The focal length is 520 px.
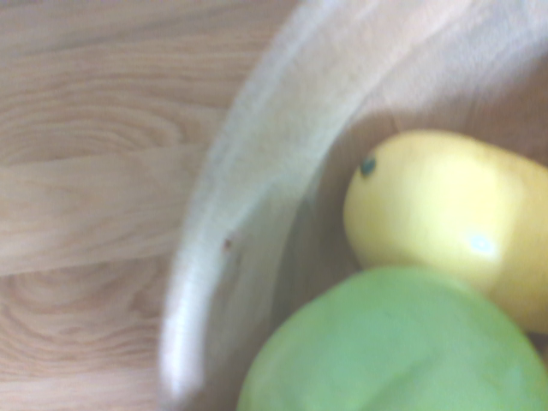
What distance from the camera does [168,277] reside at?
0.245 metres

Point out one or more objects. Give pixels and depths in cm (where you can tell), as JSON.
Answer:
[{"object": "yellow fruit", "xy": [446, 217], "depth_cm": 15.5}, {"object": "wooden table", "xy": [94, 171], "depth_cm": 24.3}, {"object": "pale basket", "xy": [223, 257]}, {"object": "green apple", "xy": [394, 347]}]

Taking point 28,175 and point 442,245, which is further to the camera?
point 28,175

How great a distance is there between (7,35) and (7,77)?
0.019 metres

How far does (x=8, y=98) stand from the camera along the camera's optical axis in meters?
0.242

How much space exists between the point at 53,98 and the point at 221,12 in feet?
0.287

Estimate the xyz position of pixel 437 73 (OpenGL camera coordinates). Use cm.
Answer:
(6.0, 4.7, -19.2)

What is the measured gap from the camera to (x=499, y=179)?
159 millimetres

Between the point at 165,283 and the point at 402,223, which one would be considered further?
the point at 165,283

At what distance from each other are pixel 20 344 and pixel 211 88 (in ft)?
0.490

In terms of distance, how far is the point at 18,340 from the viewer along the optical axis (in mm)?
245

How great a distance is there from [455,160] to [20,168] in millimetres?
192

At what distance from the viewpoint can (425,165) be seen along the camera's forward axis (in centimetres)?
15.9

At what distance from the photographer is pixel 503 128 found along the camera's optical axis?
0.202m

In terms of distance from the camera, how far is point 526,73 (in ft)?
0.653

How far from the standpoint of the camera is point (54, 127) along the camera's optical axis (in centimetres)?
24.3

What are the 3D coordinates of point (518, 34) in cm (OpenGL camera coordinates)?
(9.1, 6.2, -19.6)
